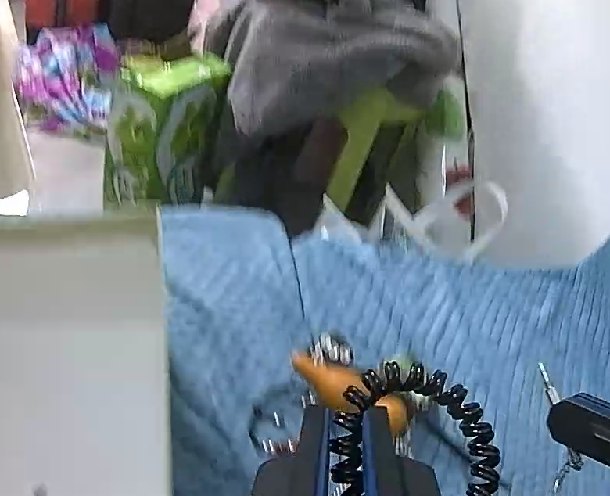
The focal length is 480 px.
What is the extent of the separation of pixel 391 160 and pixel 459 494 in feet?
2.408

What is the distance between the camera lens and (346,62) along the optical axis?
2.016 ft

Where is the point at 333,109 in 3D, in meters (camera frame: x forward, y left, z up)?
(0.664, -0.038, 0.198)

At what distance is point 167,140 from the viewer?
749mm

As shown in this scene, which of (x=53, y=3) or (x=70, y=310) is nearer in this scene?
(x=70, y=310)

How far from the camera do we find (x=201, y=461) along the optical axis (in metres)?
0.265

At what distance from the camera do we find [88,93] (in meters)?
1.123

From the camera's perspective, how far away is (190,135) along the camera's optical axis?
0.809 m

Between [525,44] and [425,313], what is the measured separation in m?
0.587

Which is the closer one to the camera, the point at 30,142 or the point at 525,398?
the point at 525,398

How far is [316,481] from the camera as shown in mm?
87

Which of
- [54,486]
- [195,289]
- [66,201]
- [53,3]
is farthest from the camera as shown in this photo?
[53,3]

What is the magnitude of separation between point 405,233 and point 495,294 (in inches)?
10.60

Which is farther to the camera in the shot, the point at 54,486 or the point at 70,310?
the point at 70,310

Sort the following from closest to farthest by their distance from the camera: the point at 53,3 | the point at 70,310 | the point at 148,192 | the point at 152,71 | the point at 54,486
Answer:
the point at 54,486, the point at 70,310, the point at 152,71, the point at 148,192, the point at 53,3

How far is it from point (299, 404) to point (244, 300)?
0.093 meters

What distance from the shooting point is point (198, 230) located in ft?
1.319

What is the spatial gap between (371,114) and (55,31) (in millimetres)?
1109

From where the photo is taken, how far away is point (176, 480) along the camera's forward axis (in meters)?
0.252

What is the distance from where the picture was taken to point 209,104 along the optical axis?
80.0 cm

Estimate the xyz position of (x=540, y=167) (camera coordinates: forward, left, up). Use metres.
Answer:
(0.700, -0.373, 0.136)

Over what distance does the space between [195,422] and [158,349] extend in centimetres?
5.6

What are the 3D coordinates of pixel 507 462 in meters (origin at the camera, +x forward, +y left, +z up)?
(0.325, -0.157, -0.166)
